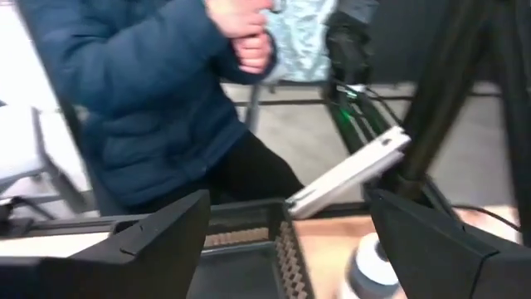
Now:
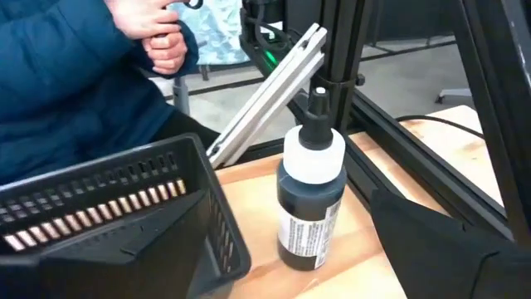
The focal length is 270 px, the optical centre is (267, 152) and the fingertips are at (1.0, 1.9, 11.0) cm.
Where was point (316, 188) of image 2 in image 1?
[377, 284]
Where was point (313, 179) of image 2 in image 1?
[376, 279]
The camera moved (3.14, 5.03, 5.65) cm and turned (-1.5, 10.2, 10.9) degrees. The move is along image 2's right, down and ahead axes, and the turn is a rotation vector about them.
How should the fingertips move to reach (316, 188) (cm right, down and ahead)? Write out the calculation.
In image 1: (377, 284)
Lens distortion: small
Without the rotation = (377, 284) rotated by (1.5, -10.2, -10.9) degrees = (344, 251)
Shift in y = 251 - 188 = 63 px
Pixels from centre = 251 - 152 = 99 px
Depth = (focal length · move down - pixels from centre · move ahead) / shift = (270 · 5.03 - 99 · 5.65) / 63 = (1358.1 - 559.35) / 63 = 798.75 / 63 = 12.7 cm
Right of the camera = (x - centre x) · depth / focal length = (316 - 267) · 12.7 / 270 = 2.3 cm
Down from the camera = (y - centre y) · depth / focal length = (188 - 152) · 12.7 / 270 = 1.7 cm
From the fingertips = (right, down, depth) - fingertips = (2.3, 1.7, 12.7) - (1.0, 1.9, 11.0) = (1.3, -0.2, 1.7) cm
Would closing now pinch that exact spot? no
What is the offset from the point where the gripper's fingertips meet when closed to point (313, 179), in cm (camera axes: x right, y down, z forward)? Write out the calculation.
In image 1: (376, 279)
Lens distortion: small
Without the rotation = (376, 279) rotated by (1.5, -10.2, -10.9) degrees = (342, 246)
Shift in y = 246 - 179 = 67 px
Pixels from centre = 246 - 152 = 94 px
Depth = (focal length · move down - pixels from centre · move ahead) / shift = (270 · 5.03 - 94 · 5.65) / 67 = (1358.1 - 531.1) / 67 = 827 / 67 = 12.3 cm
Right of the camera = (x - centre x) · depth / focal length = (313 - 267) · 12.3 / 270 = 2.1 cm
Down from the camera = (y - centre y) · depth / focal length = (179 - 152) · 12.3 / 270 = 1.2 cm
From the fingertips = (right, down, depth) - fingertips = (2.1, 1.2, 12.3) - (1.0, 1.9, 11.0) = (1.1, -0.7, 1.3) cm
Would closing now pinch that exact spot? no
